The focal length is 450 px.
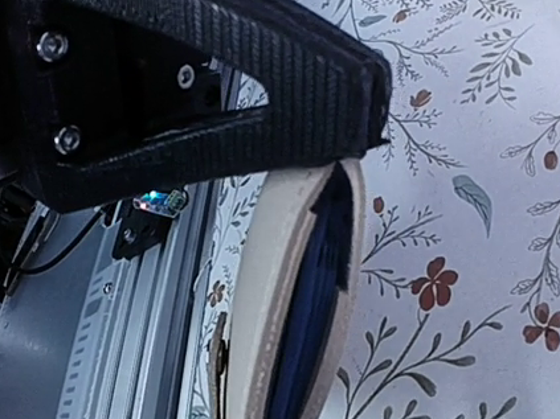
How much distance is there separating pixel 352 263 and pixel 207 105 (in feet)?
0.234

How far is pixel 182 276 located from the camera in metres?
0.282

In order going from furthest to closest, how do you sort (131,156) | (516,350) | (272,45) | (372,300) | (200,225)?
(200,225) > (372,300) > (516,350) > (131,156) > (272,45)

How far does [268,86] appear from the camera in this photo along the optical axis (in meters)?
0.067

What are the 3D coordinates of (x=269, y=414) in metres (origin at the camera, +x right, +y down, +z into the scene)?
(-0.001, 0.034, 0.070)

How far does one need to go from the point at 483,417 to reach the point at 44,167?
141 millimetres

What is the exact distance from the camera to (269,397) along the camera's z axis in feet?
0.228

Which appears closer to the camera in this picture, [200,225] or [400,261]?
[400,261]

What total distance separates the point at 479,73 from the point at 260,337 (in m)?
0.178

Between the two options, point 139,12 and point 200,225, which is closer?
point 139,12

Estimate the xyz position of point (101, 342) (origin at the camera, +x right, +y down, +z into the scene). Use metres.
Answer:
(-0.132, 0.099, 0.306)

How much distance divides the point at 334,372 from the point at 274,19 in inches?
2.25

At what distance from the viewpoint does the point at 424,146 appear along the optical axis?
7.66 inches

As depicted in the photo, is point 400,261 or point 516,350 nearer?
point 516,350

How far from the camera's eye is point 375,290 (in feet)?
0.575

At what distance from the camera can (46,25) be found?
0.074 meters

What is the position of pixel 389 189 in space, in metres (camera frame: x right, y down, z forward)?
(0.049, -0.009, 0.197)

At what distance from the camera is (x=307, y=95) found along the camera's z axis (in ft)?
0.213

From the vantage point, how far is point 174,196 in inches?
12.33

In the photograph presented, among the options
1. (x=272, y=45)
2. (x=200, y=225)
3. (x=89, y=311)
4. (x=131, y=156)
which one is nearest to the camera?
(x=272, y=45)

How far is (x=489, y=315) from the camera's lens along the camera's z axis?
5.38 inches

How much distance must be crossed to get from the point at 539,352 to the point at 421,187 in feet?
0.286

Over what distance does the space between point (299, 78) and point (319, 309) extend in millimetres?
36
